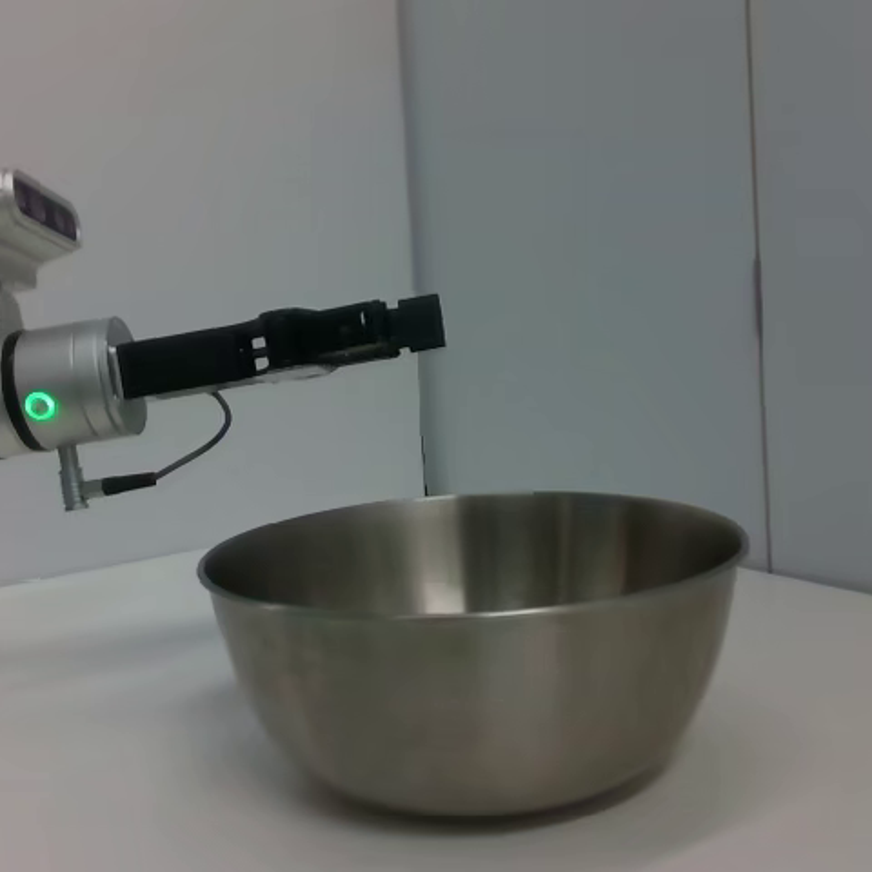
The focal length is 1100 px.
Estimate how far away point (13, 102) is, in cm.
79.7
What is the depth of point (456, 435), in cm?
98.5
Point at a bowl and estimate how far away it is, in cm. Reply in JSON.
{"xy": [471, 644], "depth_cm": 34.9}
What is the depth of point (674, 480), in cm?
77.0
